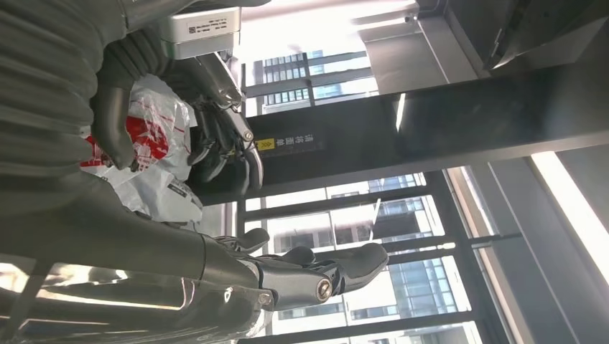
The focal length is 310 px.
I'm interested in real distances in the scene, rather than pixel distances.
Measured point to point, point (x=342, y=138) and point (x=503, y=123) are 24.8 centimetres apart.
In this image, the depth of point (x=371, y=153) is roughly 47.7 centimetres.
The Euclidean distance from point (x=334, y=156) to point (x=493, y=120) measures 25.4 centimetres.
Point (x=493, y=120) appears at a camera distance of 47.7 centimetres.
